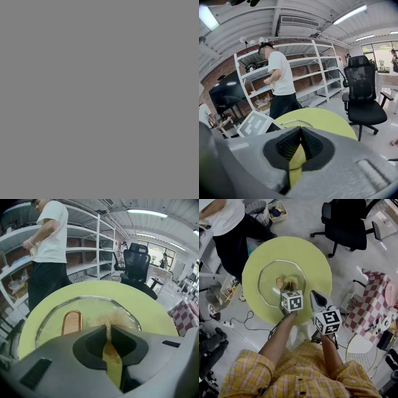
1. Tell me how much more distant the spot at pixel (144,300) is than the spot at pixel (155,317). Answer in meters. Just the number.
0.069
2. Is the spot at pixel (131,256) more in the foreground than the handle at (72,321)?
nope
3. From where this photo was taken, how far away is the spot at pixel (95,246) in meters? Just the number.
1.859
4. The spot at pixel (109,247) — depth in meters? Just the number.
1.915
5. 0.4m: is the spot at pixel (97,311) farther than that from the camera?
nope
